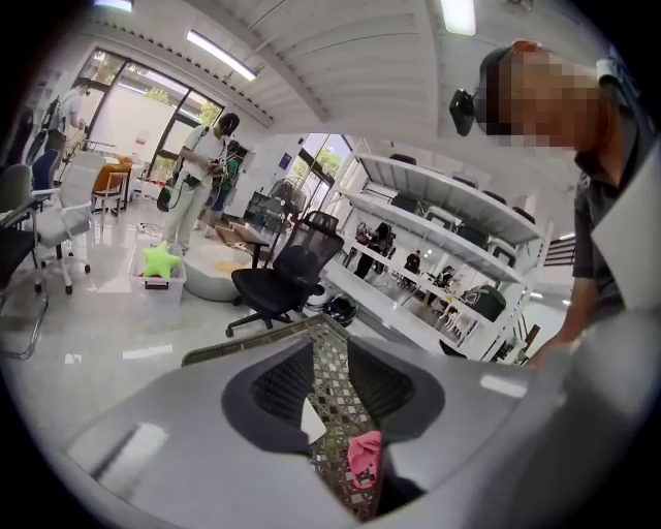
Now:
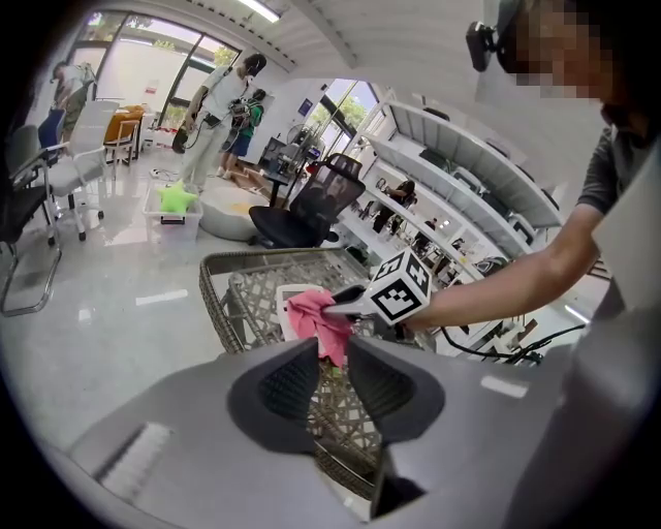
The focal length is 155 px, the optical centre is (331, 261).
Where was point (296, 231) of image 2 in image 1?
[280, 294]
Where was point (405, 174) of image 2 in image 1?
[381, 219]
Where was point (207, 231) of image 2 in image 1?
[191, 293]
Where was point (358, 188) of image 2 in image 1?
[337, 242]
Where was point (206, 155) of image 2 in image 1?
[188, 215]
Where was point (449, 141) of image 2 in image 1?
[418, 183]
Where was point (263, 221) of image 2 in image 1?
[246, 286]
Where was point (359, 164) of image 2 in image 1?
[336, 219]
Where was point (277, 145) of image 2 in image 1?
[260, 198]
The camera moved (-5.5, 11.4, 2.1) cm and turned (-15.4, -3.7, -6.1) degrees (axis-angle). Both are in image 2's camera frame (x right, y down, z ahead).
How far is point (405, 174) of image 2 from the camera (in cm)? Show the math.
Same point in image 1: (381, 219)
Lens distortion: too large to triangulate
Estimated depth ~ 154.0 cm
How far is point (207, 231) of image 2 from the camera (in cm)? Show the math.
Same point in image 1: (191, 293)
Lens distortion: too large to triangulate
Estimated depth ~ 118.6 cm
